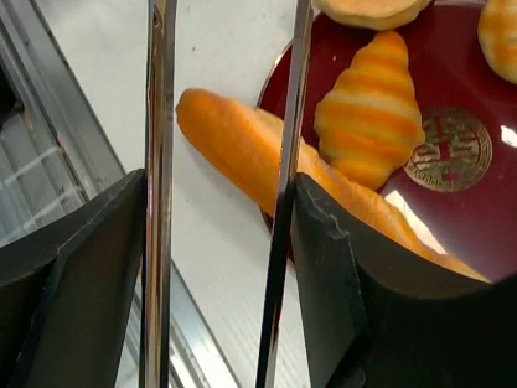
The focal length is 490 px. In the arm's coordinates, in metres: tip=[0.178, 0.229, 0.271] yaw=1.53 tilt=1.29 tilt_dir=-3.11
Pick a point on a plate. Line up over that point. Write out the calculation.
Plate: pixel (456, 77)
Where the gripper would land: (308, 271)
Gap right in the image: about 0.130 m
Gap up in the image: about 0.149 m
Image right, in the arm's axes = (cos(yaw), sin(yaw)) = (cos(1.53), sin(1.53)) = (0.041, 0.999)
Image up, in the arm's axes = (-sin(yaw), cos(yaw)) = (-0.999, 0.041)
Move = gap right * image right + gap up * image up = 0.130 * (0.041, 0.999) + 0.149 * (-0.999, 0.041) = (-0.144, 0.136) m
New position = tip + move = (0.178, 0.229) + (-0.144, 0.136) = (0.034, 0.365) m
Distance to move = sqrt((-0.144)^2 + 0.136^2) = 0.198 m
Lined up already (within 0.02 m)? 0.198 >= 0.02, so no
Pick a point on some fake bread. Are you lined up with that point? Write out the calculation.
Fake bread: pixel (370, 118)
Where the gripper would land: (308, 271)
Gap right in the image: about 0.056 m
Gap up in the image: about 0.100 m
Image right, in the arm's axes = (cos(yaw), sin(yaw)) = (cos(1.53), sin(1.53)) = (0.041, 0.999)
Image up, in the arm's axes = (-sin(yaw), cos(yaw)) = (-0.999, 0.041)
Move = gap right * image right + gap up * image up = 0.056 * (0.041, 0.999) + 0.100 * (-0.999, 0.041) = (-0.098, 0.060) m
New position = tip + move = (0.178, 0.229) + (-0.098, 0.060) = (0.080, 0.289) m
Distance to move = sqrt((-0.098)^2 + 0.060^2) = 0.115 m
Lined up (within 0.02 m)? 0.115 >= 0.02, so no
